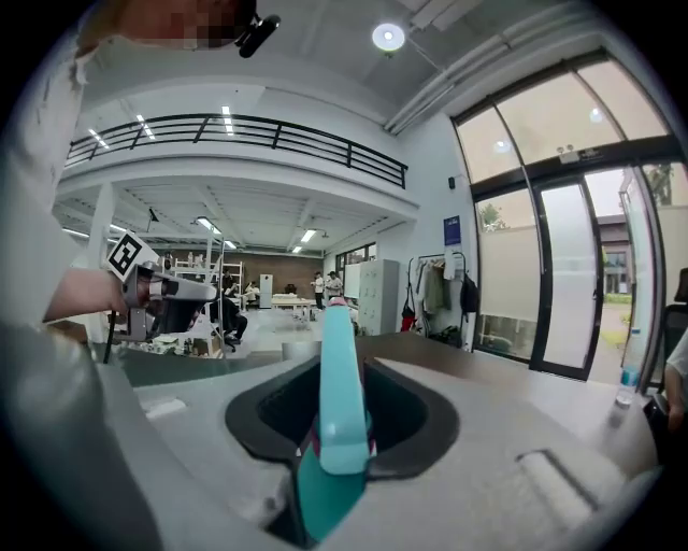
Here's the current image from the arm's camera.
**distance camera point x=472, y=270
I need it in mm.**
1964 mm

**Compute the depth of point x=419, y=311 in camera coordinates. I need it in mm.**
2443 mm

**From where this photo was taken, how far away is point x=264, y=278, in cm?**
567.2 cm

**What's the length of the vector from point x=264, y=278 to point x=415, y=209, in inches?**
210.6 in

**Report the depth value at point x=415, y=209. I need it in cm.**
284.1 cm

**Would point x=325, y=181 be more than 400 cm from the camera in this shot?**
no

